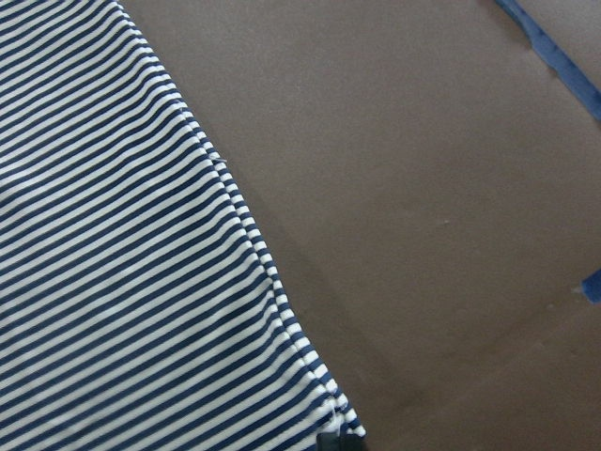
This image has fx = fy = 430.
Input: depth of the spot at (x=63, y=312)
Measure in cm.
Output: Around 19.4cm.
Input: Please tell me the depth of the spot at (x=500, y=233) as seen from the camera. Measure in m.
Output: 0.190m or so.
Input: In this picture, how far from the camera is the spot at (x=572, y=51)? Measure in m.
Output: Its depth is about 0.207m.
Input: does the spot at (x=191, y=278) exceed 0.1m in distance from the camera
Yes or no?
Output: yes
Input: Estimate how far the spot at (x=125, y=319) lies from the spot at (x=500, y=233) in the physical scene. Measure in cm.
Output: 16.9cm
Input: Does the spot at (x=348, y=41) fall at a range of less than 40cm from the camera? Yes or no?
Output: yes
